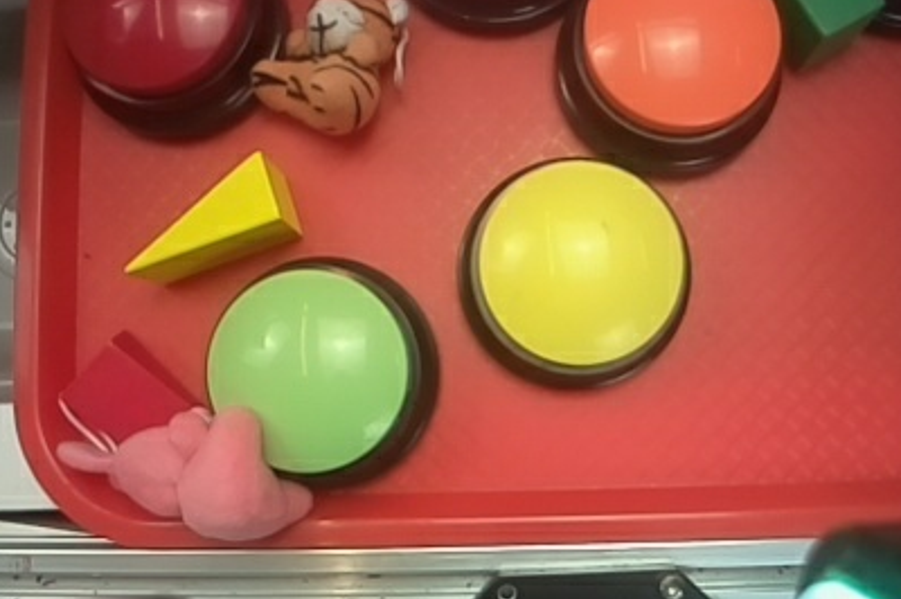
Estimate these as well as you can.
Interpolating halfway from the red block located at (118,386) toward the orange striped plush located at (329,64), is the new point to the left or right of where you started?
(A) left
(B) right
(B)
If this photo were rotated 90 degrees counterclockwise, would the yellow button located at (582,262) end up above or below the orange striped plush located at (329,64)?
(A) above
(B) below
(A)
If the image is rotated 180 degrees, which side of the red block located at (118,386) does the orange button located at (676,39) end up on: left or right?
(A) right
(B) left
(B)
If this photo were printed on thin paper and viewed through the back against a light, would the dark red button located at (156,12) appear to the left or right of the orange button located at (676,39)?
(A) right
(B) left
(A)
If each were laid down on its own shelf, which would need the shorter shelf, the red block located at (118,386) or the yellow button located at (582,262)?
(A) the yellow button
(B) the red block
(B)
